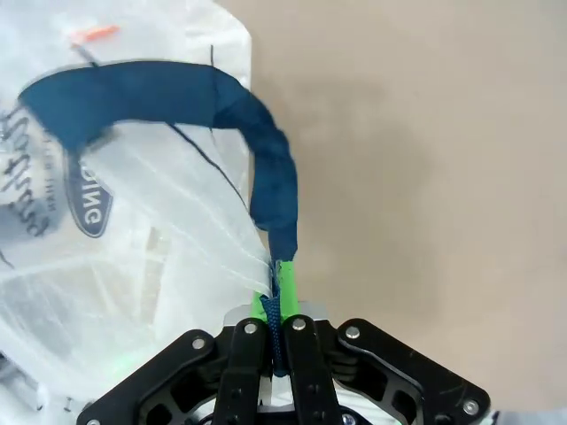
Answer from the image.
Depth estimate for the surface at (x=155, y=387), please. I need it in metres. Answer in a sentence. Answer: The range from the camera to the surface at (x=155, y=387) is 0.079 m.
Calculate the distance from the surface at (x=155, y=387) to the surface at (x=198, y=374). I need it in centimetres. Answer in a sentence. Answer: The actual distance between the surface at (x=155, y=387) and the surface at (x=198, y=374) is close to 1.6 cm.
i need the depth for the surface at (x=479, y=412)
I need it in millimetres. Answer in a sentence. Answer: The camera sees the surface at (x=479, y=412) at a depth of 62 mm.
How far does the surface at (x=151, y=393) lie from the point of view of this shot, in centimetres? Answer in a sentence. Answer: From the viewpoint of this photo, the surface at (x=151, y=393) is 7.7 cm away.
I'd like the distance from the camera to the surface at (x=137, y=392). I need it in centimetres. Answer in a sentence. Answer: The distance between the lens and the surface at (x=137, y=392) is 7.6 cm.
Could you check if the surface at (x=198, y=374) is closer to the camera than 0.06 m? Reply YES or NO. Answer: NO
